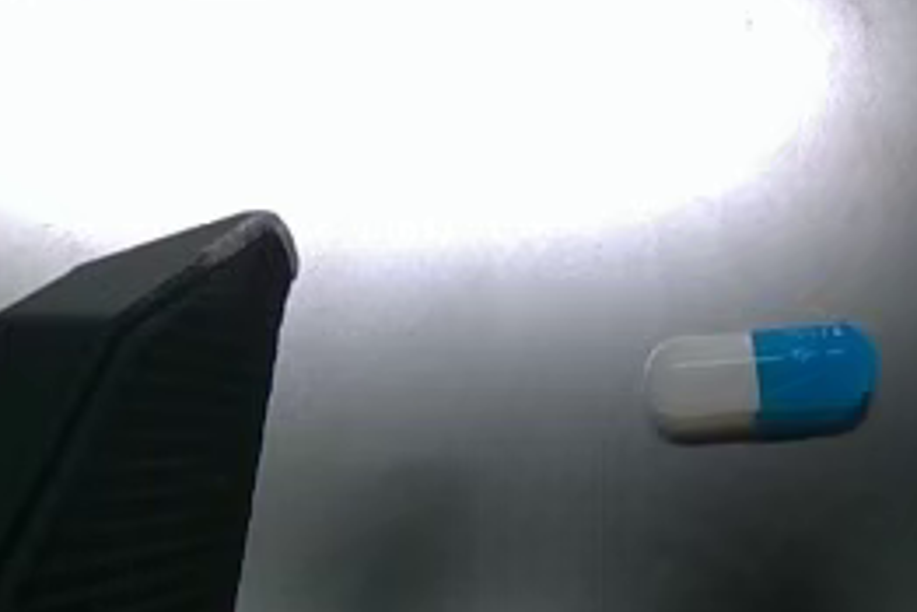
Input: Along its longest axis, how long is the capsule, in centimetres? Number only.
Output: 2.1
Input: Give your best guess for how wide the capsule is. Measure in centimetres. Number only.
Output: 1.1
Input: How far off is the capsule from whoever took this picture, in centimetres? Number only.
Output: 12.4
